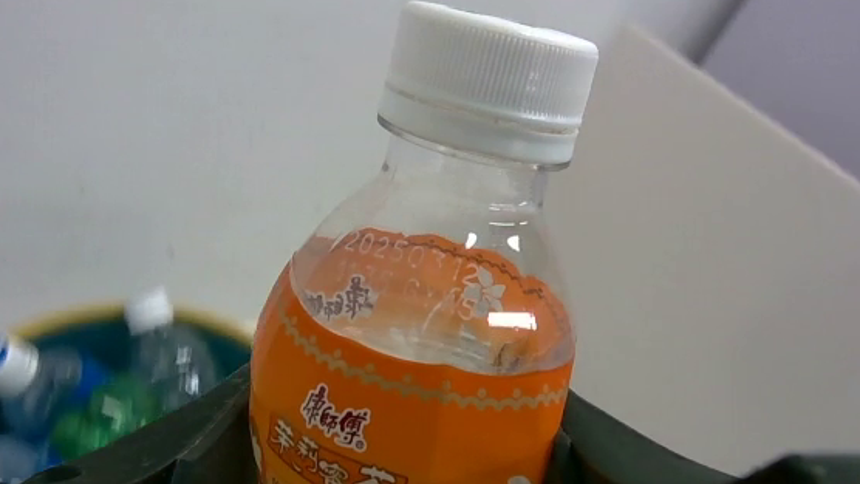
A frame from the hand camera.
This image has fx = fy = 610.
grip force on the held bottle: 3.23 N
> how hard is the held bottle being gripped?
it's being gripped with a force of 3.23 N.
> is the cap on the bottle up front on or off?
on and closed
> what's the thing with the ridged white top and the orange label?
it's a plastic drink bottle.
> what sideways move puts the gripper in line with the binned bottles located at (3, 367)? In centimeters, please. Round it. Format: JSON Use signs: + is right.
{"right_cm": -24}
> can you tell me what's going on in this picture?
a gripper is holding a clear plastic bottle with an orange label and a white cap, with more bottles in a bin blurred in the background.
